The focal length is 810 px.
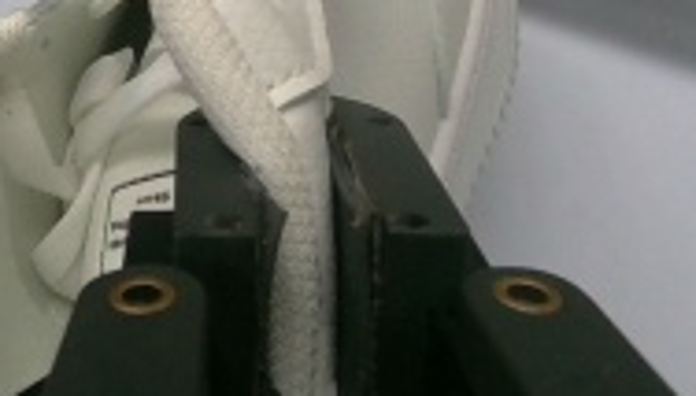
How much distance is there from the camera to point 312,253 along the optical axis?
0.09 meters

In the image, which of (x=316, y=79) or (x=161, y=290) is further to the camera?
(x=316, y=79)

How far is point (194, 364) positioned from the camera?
0.06 metres

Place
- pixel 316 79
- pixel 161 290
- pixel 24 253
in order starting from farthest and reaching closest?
pixel 24 253
pixel 316 79
pixel 161 290

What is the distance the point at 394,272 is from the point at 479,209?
0.597 feet

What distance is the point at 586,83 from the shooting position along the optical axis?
0.27m

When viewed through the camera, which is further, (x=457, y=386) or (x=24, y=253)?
(x=24, y=253)

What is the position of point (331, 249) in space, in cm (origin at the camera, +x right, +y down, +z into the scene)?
(-0.2, 0.6, 9.1)

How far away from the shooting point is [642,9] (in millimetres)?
276

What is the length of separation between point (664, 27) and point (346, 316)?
0.22 metres

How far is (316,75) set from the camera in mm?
95

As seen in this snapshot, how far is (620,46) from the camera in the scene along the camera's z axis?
0.27 meters

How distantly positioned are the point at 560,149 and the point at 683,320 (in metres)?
0.06

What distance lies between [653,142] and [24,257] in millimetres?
190

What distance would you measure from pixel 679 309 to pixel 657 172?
4.1 cm

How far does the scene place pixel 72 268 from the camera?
0.450 feet

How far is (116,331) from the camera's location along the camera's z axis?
0.216ft

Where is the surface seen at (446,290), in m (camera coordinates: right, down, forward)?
(0.009, 0.008, 0.079)

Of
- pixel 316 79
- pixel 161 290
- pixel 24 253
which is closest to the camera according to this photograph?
pixel 161 290

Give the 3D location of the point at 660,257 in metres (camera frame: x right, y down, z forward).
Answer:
(0.083, 0.015, 0.238)

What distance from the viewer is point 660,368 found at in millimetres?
225
